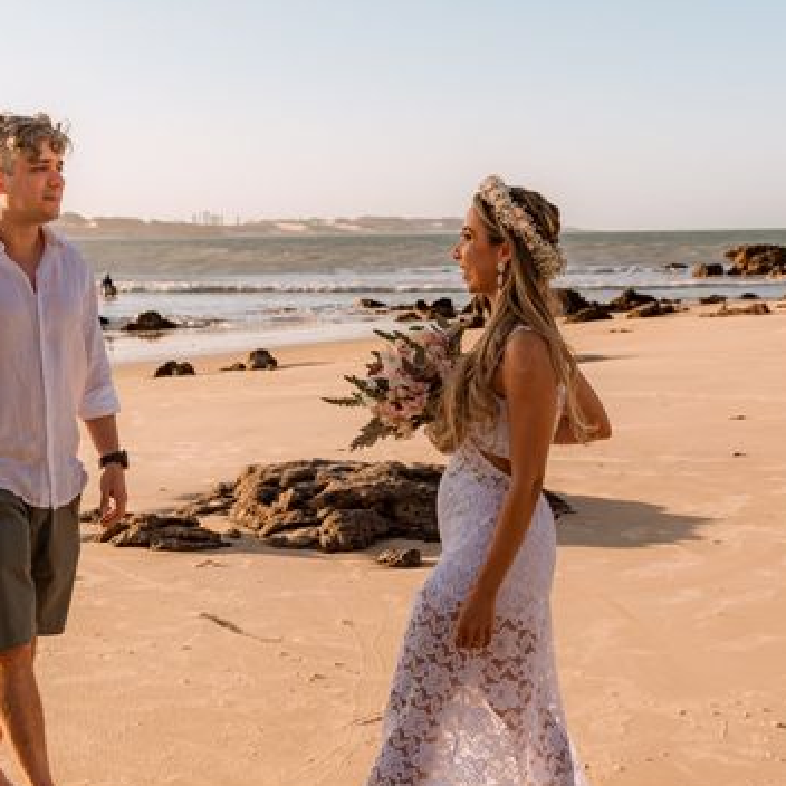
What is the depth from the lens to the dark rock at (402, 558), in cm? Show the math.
Edges: (375, 558), (422, 558)
Physical size parallel to the image plane ~ 26.7 cm
Size in the image = 422 - 375 = 47 px
Focal length ~ 1290 px
Distance from the camera = focal length * physical size / size in the image = 1290 * 26.7 / 47 = 732.8 cm
